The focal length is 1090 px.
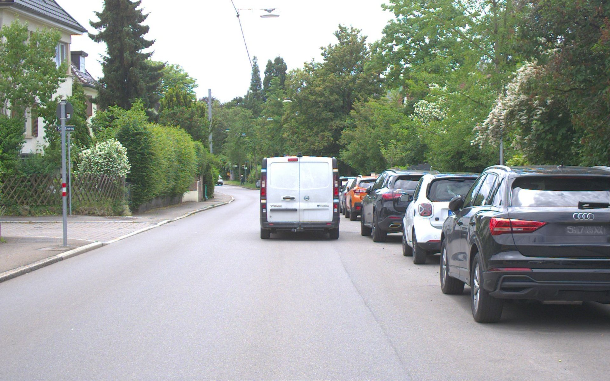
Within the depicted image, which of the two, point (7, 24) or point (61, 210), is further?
point (7, 24)

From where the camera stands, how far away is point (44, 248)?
20.8 m

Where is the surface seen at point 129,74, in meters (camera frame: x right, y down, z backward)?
(-8.95, -5.78, -56.18)

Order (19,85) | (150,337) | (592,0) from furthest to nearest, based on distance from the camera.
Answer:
(19,85) → (592,0) → (150,337)

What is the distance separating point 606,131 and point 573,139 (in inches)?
87.7

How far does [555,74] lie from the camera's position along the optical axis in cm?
1758

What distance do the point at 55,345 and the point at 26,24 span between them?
27.9 meters

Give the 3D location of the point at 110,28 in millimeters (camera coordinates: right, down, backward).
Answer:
(-10177, -8319, -57610)

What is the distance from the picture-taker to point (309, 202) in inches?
957

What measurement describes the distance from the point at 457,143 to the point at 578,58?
16.4 meters

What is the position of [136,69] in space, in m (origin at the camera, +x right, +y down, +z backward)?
(-8.70, -6.09, -57.00)

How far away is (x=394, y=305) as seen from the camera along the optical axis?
12.2 metres

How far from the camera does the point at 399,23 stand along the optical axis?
6296 cm

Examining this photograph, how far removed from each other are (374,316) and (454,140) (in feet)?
72.4

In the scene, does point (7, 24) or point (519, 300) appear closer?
point (519, 300)

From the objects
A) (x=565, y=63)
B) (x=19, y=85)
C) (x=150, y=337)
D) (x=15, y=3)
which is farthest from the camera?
(x=15, y=3)

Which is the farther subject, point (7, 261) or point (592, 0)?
point (7, 261)

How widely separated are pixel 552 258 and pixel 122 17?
48.5 m

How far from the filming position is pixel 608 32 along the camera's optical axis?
1802cm

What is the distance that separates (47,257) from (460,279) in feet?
27.5

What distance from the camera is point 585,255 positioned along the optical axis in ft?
33.3

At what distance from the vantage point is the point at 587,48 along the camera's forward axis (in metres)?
17.8

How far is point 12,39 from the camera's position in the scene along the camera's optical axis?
1527 inches
